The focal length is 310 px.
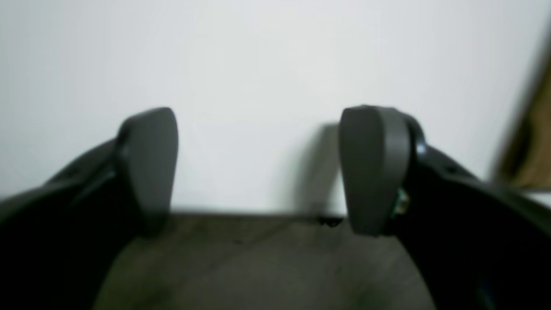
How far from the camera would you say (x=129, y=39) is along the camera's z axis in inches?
4.20

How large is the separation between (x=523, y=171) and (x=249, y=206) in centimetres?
12.2

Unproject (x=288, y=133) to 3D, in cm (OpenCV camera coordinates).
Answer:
(0.5, -0.9, 12.6)

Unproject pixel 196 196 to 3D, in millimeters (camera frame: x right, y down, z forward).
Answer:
(-34, 18, 135)

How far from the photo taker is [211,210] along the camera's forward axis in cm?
14.0

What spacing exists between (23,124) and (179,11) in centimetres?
7.6

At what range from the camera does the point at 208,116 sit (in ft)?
0.40

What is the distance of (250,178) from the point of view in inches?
5.27

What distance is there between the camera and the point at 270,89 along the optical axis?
0.12 meters

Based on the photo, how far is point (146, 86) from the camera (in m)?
0.11

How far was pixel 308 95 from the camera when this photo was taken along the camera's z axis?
0.394 ft

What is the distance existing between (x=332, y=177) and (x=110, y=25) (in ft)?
0.34

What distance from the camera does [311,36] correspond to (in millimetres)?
111

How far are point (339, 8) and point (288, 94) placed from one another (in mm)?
35

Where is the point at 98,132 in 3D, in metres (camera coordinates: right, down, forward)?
(-0.069, -0.009, 0.120)

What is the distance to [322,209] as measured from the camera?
0.469 ft

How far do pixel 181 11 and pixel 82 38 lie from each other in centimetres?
3.7
